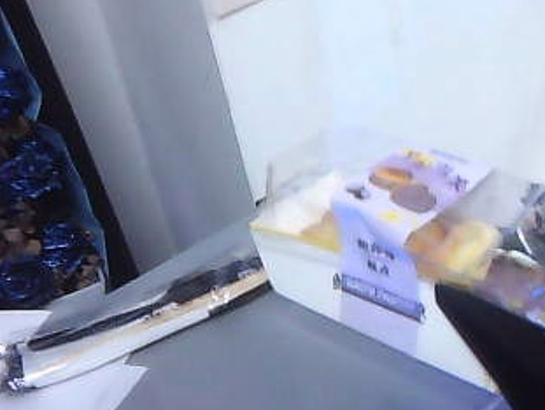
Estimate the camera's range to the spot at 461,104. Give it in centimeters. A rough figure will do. Roughly 84cm.
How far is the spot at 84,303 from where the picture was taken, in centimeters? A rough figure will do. The camera is 51cm from the spot at 84,303.
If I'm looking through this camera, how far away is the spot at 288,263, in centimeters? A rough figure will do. I'd estimate 35cm.
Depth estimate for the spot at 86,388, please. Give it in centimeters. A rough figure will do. The spot at 86,388 sits about 43cm away.
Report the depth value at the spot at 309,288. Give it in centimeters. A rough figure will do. Close to 35cm.
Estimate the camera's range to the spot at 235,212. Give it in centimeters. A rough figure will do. I'd say 74cm.
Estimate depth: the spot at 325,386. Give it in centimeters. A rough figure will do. Its depth is about 40cm.
